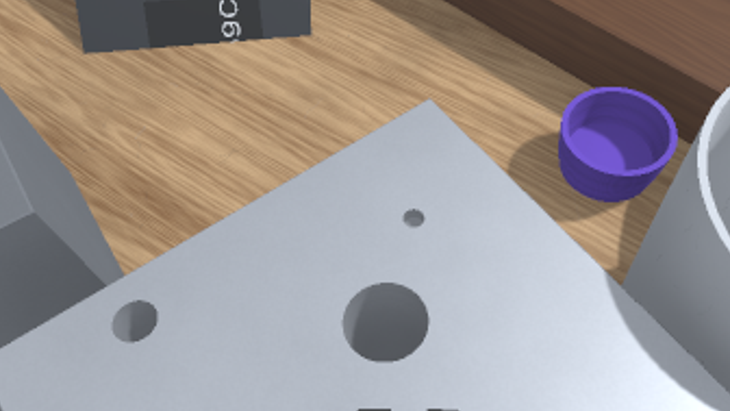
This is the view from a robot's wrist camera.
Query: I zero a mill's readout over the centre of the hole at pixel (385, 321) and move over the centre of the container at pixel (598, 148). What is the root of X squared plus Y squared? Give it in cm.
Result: 11.1
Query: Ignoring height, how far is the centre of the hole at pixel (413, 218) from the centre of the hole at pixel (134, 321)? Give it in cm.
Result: 6.0
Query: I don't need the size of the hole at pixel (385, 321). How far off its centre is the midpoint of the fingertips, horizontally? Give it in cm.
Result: 2.7
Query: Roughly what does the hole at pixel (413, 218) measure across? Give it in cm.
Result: 0.5
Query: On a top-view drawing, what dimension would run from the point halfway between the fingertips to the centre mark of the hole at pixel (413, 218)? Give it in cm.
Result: 5.0
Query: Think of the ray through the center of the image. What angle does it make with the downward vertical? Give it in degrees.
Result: 34
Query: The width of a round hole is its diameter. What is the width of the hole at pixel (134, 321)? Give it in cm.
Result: 0.9
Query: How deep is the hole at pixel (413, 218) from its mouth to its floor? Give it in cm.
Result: 0.3
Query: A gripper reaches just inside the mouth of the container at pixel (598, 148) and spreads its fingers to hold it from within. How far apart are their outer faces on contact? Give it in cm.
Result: 3.3
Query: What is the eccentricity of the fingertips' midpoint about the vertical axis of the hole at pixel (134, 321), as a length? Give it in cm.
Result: 6.1
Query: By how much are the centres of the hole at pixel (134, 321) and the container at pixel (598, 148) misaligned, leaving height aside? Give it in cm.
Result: 14.7
